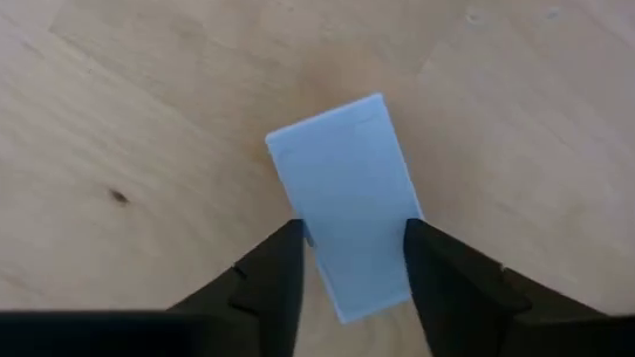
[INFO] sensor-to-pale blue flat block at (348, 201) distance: 4.0 in
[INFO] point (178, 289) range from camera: 4.8 in
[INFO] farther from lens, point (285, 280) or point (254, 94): point (254, 94)
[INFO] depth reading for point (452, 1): 4.1 in
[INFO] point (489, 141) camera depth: 4.5 in
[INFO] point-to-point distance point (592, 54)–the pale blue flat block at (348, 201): 3.2 in
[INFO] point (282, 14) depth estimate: 4.1 in
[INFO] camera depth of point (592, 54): 4.2 in
